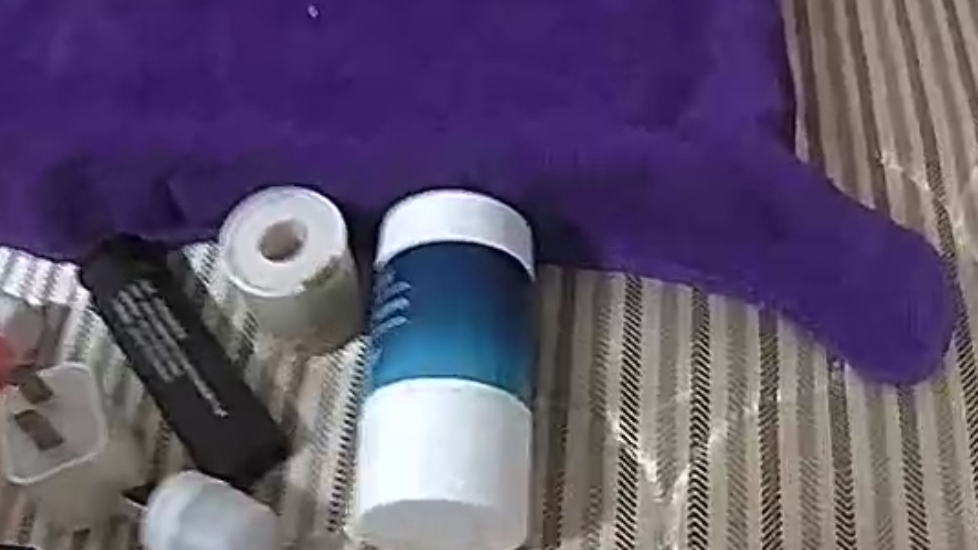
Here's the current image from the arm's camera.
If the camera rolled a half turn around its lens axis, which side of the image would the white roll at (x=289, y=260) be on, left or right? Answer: right
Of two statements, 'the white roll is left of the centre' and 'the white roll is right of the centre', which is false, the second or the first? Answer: the second
